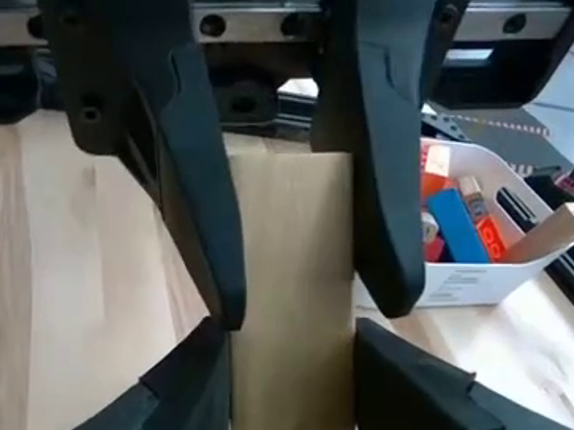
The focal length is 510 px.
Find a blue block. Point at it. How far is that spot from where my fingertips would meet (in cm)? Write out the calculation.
Where the fingertips would meet: at (291, 338), depth ≈ 10.9 cm
Blue block: at (446, 206), depth ≈ 41.0 cm
Forward = object depth - fingertip depth = 41.0 - 10.9 = 30.1 cm
Right of the fingertips ≈ 15.3 cm
Down from the fingertips ≈ -5.5 cm
Straight-line distance = √(forward² + right² + down²) = √(30.1² + 15.3² + (-5.5)²) = 34.2 cm
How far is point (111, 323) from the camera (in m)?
0.33
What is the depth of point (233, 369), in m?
0.10
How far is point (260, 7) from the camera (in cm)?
12.2
